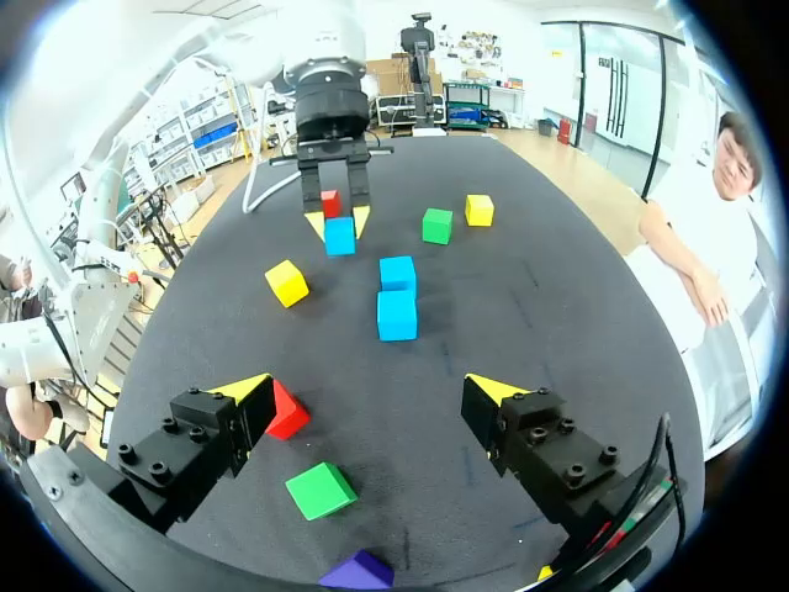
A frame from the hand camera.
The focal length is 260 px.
Operator: If x-coordinates increased from the right edge toward the left edge, would the yellow cube located at <286, 280> have a lower x-coordinate than the green cube located at <437, 222>?
a) yes b) no
Robot: b)
Operator: Working left-to-right across the frame, which of the green cube located at <437, 222> and the yellow cube located at <286, 280> gets handled last, the green cube located at <437, 222> or the yellow cube located at <286, 280>?
a) the green cube b) the yellow cube
Robot: a)
